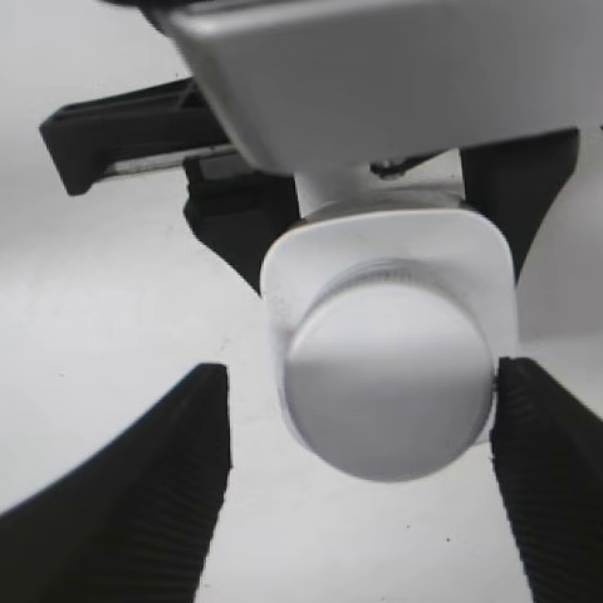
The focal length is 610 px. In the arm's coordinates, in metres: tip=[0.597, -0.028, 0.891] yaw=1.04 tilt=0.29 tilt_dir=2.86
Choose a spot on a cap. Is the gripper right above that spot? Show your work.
Cap: pixel (387, 391)
Where the gripper would land: (363, 408)
Error right in the image ≈ 0.005 m
Error up in the image ≈ 0.009 m
Image right, in the arm's axes = (cos(yaw), sin(yaw)) = (cos(1.04), sin(1.04)) = (0.506, 0.862)
Image up, in the arm's axes = (-sin(yaw), cos(yaw)) = (-0.862, 0.506)
Move = error right · image right + error up · image up = 0.005 · (0.506, 0.862) + 0.009 · (-0.862, 0.506) = (-0.005, 0.009) m
New position = tip + move = (0.597, -0.028) + (-0.005, 0.009) = (0.592, -0.019) m
Distance to move = √((-0.005)² + 0.009²) = 0.010 m
Lined up (within 0.02 m)? 0.010 < 0.02, so yes
